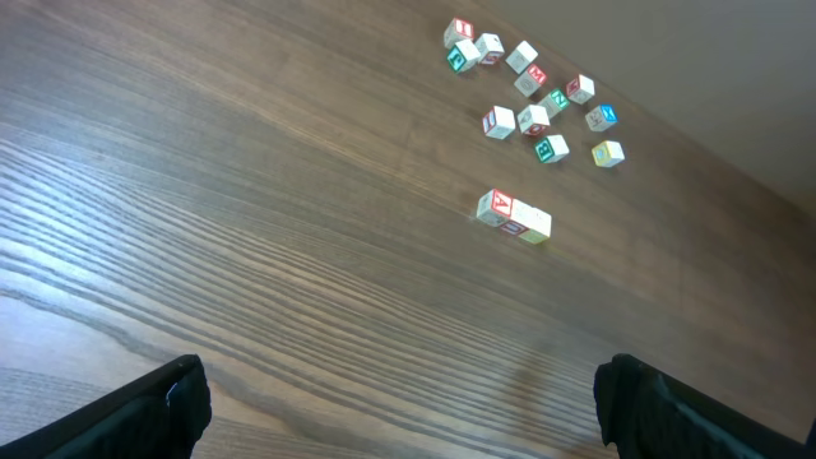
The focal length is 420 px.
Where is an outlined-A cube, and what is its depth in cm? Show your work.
Position in the image: (488, 43)
Endpoints: (486, 33), (492, 64)
Apparent span = √((492 − 486)² + (64 − 33)²) = 32 px
True span ≈ 4.4 cm
Distance = focal length × true span ÷ apparent span = 420 × 4.4 ÷ 32 = 57.8 cm
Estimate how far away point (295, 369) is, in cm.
36.2
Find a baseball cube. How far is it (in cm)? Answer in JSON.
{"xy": [607, 153], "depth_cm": 62.9}
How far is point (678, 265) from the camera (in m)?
0.64
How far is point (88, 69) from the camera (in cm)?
37.6
